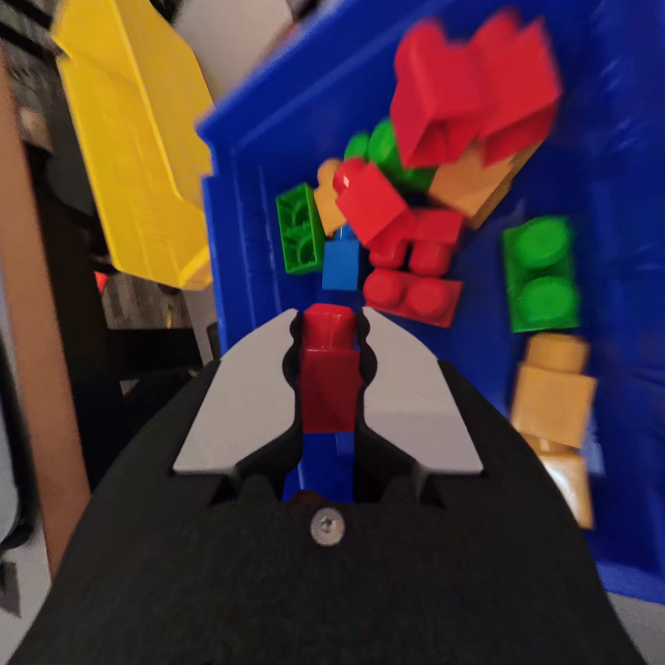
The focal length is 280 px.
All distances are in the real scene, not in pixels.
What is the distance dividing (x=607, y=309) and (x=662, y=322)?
3.4cm

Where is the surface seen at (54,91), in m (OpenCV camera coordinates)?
(-2.142, -1.856, 2.150)

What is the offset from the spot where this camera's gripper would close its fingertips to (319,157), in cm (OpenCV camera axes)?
(-0.9, -12.9, 7.8)

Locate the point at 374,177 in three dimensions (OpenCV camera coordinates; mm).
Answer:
(25, -92, 166)

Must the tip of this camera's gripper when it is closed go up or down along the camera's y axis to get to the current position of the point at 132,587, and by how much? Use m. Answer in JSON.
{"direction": "down", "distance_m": 0.048}

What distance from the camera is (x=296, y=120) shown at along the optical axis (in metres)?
0.19

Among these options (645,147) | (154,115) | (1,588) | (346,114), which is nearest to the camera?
(645,147)

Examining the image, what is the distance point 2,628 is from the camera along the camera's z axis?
0.28 metres

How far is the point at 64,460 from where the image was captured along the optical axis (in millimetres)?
242

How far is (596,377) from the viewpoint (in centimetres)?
15.1

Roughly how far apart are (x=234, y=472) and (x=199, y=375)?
0.04m

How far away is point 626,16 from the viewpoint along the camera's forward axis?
9.6 centimetres

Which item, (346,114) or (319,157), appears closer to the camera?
(346,114)

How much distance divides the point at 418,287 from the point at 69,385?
0.34 m

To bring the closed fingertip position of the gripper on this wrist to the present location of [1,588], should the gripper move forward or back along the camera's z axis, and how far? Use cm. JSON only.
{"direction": "forward", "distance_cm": 13.8}

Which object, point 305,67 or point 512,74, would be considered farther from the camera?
point 305,67

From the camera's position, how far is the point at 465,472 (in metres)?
0.06

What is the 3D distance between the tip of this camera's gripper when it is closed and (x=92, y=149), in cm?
31.5

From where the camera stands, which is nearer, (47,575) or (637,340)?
(637,340)

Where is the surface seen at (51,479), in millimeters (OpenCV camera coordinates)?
(-233, 121, 231)

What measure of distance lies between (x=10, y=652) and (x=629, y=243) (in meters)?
0.58

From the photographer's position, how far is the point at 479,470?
62 millimetres

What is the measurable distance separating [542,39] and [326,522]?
0.664ft

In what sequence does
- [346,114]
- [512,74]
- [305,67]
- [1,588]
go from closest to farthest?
[512,74] < [305,67] < [346,114] < [1,588]

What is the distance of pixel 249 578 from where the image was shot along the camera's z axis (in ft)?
0.14

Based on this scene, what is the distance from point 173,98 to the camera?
9.77 inches

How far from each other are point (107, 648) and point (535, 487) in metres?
0.08
